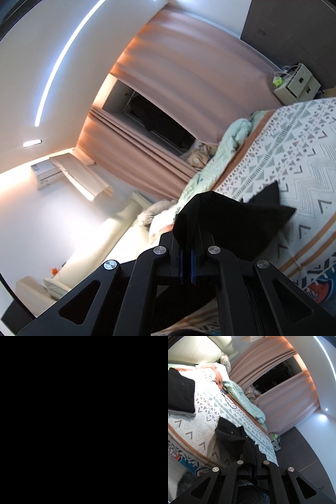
**Question:** How much farther away does point (160,126) sit than point (283,170)?
1) 7.02 metres
2) 1.88 metres
3) 0.97 metres
4) 3.63 metres
**Answer:** 2

**Question:** depth from camera for the small white cabinet @ (295,82)
1) 1.01 metres
2) 2.79 metres
3) 1.68 metres
**Answer:** 1

**Question:** How far is point (192,165) from me, looking through this camera?
1) 1.47 metres
2) 2.08 metres
**Answer:** 2

**Question:** When you look at this picture and think about how far things are from the camera, which would you say is nearer, point (128,79) or point (174,51)?
1) point (128,79)
2) point (174,51)
**Answer:** 2

